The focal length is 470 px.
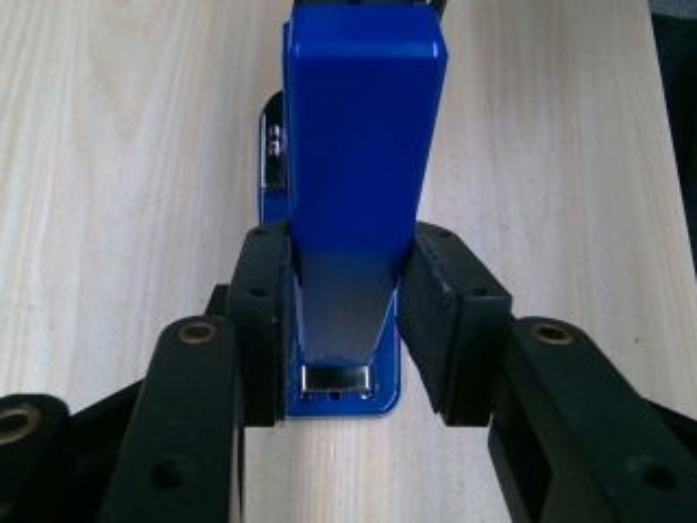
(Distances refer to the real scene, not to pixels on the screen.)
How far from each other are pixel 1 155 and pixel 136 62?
7.3cm

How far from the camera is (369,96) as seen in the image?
0.221 ft

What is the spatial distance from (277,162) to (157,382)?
0.137 meters

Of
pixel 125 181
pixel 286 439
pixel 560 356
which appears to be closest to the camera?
pixel 560 356

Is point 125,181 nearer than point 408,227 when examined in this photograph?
No

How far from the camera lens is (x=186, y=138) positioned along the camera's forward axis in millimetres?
203

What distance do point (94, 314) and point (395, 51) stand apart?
0.166 m

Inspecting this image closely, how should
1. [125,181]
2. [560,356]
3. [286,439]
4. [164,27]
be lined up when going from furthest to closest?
1. [164,27]
2. [125,181]
3. [286,439]
4. [560,356]

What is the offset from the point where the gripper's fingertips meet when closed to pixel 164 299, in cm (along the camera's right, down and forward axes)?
(-7.6, 1.3, 7.2)

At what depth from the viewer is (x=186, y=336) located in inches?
2.63

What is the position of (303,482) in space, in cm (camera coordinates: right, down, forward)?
(-1.6, 8.0, 17.0)

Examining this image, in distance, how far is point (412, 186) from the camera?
8.0 centimetres

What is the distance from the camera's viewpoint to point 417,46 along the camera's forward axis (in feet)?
0.208

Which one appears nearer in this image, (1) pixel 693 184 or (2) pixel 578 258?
(2) pixel 578 258

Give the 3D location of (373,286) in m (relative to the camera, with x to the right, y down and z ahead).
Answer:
(0.005, 0.005, 0.098)

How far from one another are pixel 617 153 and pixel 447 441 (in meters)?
0.144

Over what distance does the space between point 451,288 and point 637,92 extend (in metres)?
0.204

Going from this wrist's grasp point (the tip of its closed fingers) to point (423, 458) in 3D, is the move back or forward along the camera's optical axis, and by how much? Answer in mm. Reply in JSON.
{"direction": "forward", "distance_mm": 63}

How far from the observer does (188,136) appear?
0.203 metres

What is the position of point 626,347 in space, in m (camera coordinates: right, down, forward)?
(0.108, 0.034, 0.191)

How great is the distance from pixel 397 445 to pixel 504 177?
11.9 centimetres

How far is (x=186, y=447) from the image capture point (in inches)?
1.96

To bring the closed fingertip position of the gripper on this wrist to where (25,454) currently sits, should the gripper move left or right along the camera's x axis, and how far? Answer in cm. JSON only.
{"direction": "left", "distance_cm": 3.8}

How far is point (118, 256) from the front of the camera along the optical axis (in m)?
0.187

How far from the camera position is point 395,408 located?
0.179m

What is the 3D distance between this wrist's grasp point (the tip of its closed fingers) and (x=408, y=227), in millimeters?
28

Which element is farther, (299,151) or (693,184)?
(693,184)
